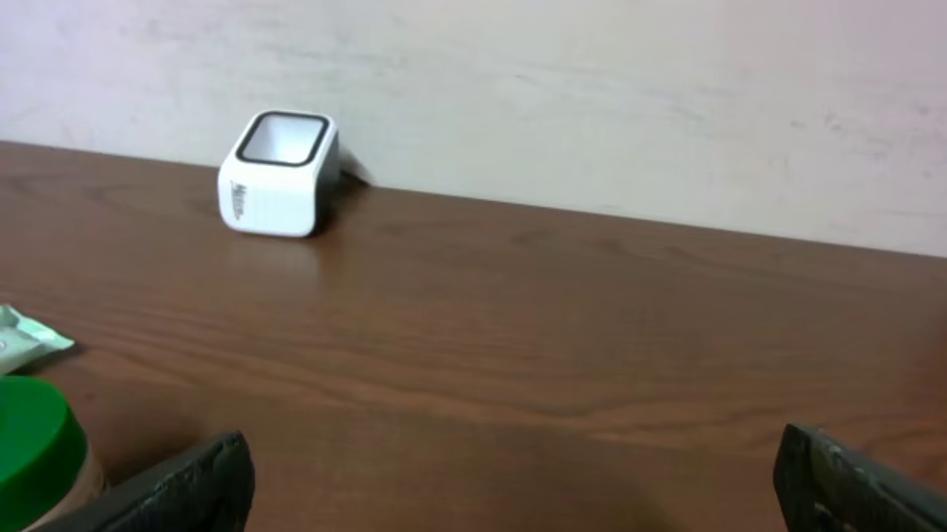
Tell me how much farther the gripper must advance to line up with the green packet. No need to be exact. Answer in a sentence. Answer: Looking down the gripper's axis, the fingertips are behind the green packet by 20 cm.
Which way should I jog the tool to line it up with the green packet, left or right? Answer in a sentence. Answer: Relative to the gripper, the green packet is on the left.
